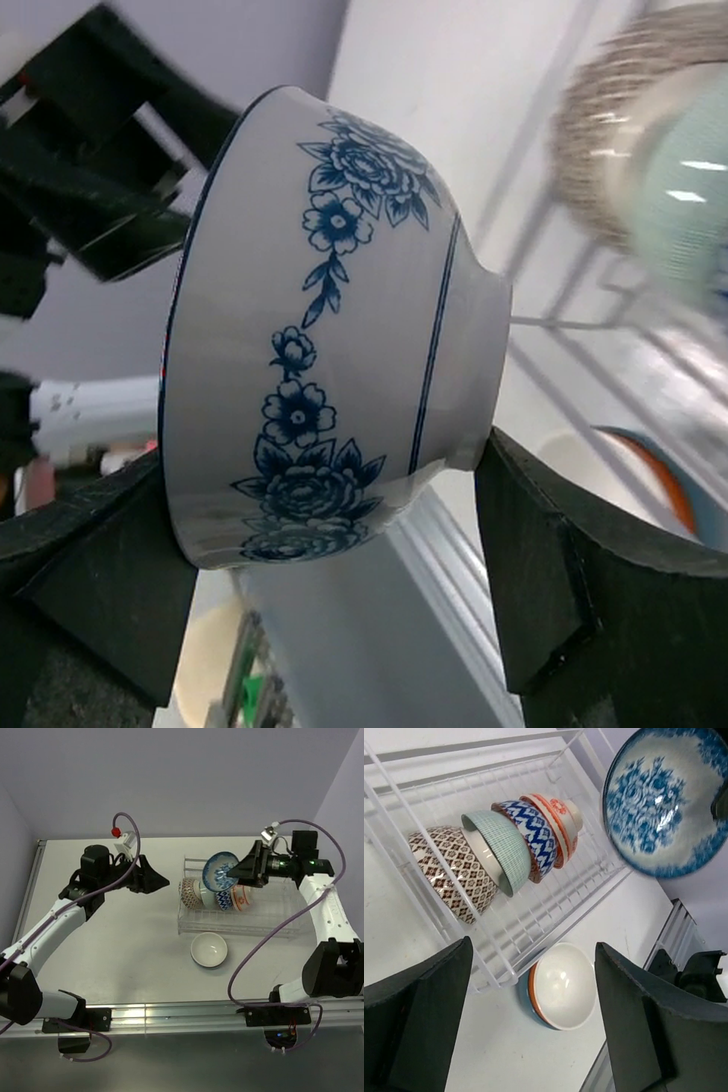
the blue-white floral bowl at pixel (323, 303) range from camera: 0.099 m.
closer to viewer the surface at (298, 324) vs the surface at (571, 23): The surface at (298, 324).
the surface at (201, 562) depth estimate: 0.121 m.
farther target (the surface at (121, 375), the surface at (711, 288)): The surface at (121, 375).
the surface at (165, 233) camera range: 0.288 m.
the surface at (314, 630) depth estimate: 0.814 m.
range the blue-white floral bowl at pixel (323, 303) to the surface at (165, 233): 0.216 m.
